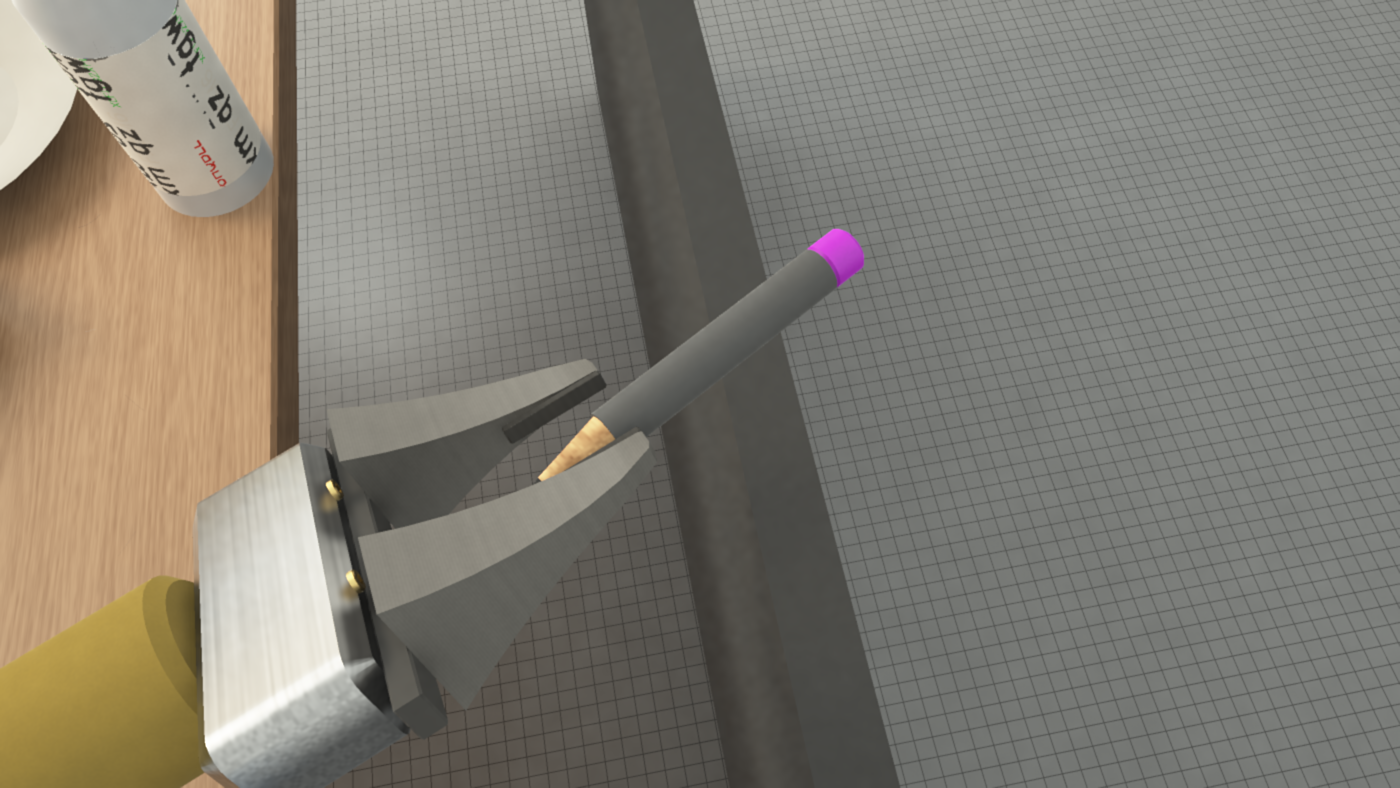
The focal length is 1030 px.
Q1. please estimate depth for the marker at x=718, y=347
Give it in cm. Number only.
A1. 23

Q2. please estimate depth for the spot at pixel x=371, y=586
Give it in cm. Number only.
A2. 19

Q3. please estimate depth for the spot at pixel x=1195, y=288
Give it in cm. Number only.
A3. 114

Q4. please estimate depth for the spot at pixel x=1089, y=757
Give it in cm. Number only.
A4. 92

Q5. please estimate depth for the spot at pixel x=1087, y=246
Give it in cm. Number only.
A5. 117

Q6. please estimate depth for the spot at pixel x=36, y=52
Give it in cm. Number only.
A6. 49

